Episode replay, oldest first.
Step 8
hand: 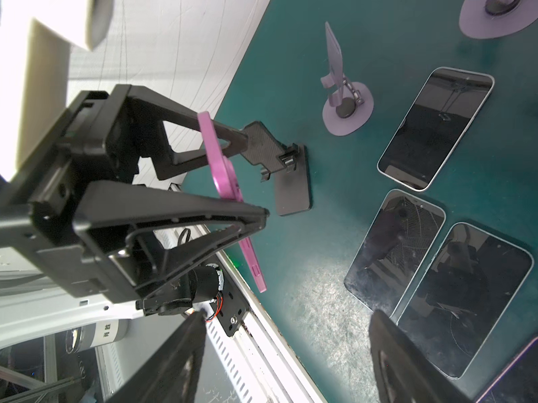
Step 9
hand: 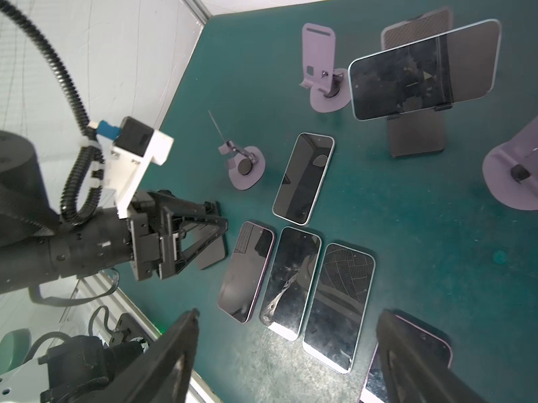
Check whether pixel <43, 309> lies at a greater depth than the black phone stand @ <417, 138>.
Yes.
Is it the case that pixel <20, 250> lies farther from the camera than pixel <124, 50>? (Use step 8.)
No.
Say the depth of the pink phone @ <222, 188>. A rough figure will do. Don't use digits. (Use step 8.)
Twelve centimetres.
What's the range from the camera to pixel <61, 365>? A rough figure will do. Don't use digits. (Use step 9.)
Thirty-five centimetres.
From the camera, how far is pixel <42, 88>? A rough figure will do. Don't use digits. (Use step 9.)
Forty-nine centimetres.
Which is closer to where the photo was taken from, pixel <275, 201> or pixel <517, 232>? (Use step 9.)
Pixel <517, 232>.
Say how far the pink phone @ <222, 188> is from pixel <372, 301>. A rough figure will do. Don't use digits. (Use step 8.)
Twenty-six centimetres.
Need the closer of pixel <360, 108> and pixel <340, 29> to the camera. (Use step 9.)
Pixel <360, 108>.
